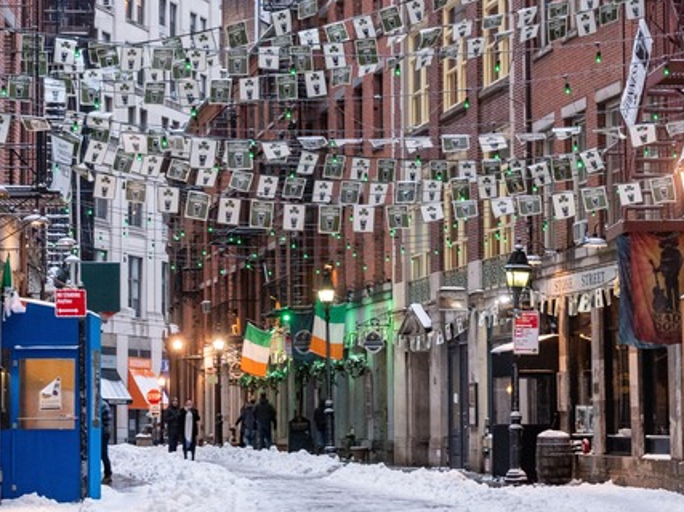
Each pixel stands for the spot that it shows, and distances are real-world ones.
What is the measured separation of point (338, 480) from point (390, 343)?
12.4 m

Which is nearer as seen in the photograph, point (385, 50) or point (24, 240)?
point (24, 240)

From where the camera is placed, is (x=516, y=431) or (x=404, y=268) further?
(x=404, y=268)

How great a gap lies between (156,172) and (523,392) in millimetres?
14217

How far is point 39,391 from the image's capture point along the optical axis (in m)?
30.8

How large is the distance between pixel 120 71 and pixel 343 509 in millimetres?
7535

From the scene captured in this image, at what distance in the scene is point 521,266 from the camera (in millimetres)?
34238

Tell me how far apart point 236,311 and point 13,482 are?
155 feet

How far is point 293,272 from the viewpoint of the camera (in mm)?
67879

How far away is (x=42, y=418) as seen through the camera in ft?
101

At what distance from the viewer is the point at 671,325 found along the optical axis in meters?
32.7

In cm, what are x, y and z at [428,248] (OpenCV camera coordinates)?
(228, -19, 5079)

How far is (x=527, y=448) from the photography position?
36968mm

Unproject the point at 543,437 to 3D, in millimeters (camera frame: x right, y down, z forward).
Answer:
(3708, 3340, 35465)

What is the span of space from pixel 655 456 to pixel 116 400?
39167 mm

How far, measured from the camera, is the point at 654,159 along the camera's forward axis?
32226mm

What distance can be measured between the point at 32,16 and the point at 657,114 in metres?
13.3

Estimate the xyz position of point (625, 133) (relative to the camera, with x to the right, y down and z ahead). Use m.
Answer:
(5.00, -2.16, 33.97)

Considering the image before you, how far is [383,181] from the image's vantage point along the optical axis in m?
34.5

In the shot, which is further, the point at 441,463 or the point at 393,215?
the point at 441,463

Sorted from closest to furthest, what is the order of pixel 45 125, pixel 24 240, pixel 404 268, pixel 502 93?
1. pixel 45 125
2. pixel 24 240
3. pixel 502 93
4. pixel 404 268

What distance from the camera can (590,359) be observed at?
39269 mm

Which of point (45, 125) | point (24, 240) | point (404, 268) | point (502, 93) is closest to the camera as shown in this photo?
point (45, 125)
